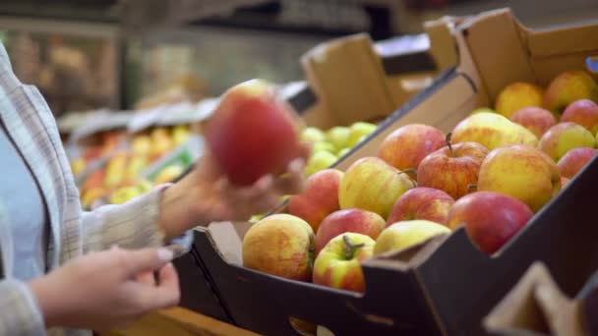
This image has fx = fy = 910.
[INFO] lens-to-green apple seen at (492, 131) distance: 91 cm
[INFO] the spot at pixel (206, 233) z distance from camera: 87 cm
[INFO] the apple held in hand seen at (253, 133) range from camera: 69 cm
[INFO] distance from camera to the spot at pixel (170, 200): 80 cm
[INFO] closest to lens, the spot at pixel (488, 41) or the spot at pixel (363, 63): The spot at pixel (488, 41)
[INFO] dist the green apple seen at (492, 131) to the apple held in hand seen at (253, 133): 32 cm
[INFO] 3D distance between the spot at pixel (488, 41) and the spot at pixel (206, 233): 44 cm
